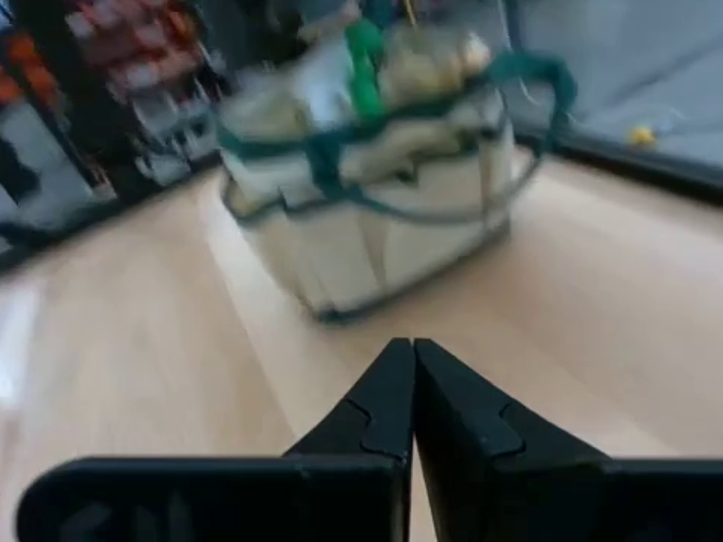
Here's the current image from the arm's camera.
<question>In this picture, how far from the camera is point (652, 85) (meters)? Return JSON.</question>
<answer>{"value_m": 2.354}</answer>
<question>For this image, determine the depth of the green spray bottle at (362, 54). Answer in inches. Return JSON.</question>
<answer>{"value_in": 10.7}</answer>
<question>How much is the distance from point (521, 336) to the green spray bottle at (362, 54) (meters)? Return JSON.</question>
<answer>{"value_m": 0.183}</answer>
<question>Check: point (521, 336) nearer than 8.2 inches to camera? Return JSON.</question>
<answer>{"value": false}</answer>
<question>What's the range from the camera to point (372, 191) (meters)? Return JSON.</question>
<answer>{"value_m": 0.277}</answer>
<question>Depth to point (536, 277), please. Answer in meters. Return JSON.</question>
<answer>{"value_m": 0.313}</answer>
